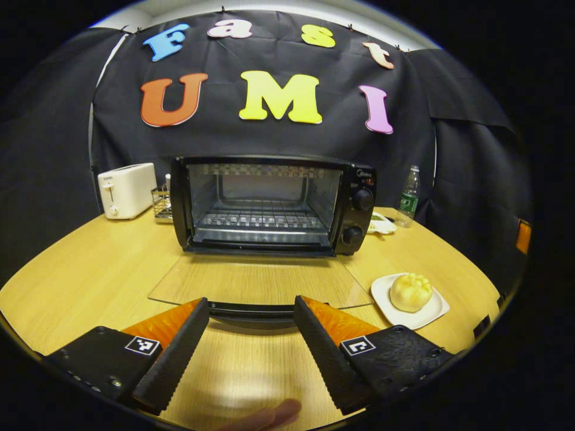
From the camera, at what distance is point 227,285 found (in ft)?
0.797

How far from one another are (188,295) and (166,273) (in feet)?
0.221

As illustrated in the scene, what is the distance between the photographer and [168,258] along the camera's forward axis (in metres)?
0.279

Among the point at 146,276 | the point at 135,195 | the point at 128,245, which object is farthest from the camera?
the point at 135,195

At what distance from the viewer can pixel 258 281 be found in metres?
0.260

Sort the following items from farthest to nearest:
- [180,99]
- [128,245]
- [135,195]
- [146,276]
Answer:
[180,99] → [135,195] → [128,245] → [146,276]

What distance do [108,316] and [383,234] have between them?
0.572 metres

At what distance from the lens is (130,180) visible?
361 mm

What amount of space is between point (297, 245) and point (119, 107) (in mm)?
909

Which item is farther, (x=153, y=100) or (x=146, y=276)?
(x=153, y=100)

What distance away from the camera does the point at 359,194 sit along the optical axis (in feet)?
0.907

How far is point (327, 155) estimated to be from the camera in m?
0.697

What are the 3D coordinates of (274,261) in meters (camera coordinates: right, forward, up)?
(-0.020, 0.313, -0.087)

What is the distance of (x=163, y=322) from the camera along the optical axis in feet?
0.260

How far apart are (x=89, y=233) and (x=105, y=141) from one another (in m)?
0.532

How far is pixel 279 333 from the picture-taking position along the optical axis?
17.7 cm

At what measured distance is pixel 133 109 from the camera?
462mm

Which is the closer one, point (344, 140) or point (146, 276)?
point (146, 276)

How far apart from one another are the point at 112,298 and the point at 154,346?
0.221 meters

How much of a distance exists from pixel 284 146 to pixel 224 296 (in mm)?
604

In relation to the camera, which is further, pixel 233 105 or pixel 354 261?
pixel 233 105

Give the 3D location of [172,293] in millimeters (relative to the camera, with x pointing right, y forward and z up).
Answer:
(-153, 206, -122)

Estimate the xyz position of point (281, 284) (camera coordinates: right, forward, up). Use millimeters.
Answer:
(-6, 261, -112)
